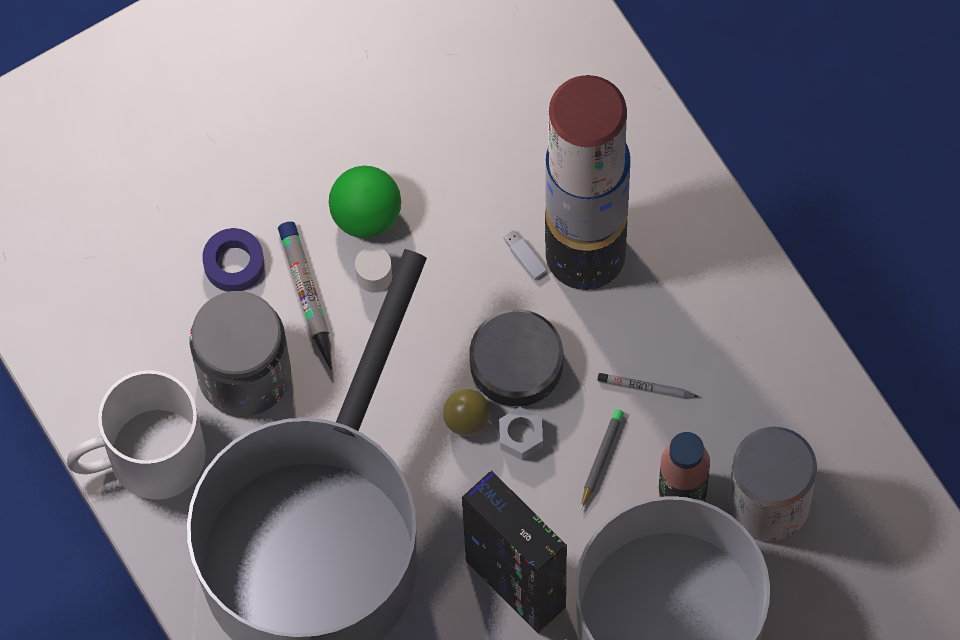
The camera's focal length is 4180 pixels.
Less than 2 metres from the camera: is that where the can @ (587, 135) is?

no

Depth check: is the ball @ (365, 202) in front of the spot at (62, 481) from the camera's point of view?

yes

Estimate depth: the spot at (199, 563).

3.70 metres

What's the distance from my viewpoint to the bottle @ (684, 468)?

3.65 metres

Depth to the spot at (941, 58), please.

4.87 metres

Is the box @ (514, 551) set back farther from the camera than the spot at (957, 277)?

no

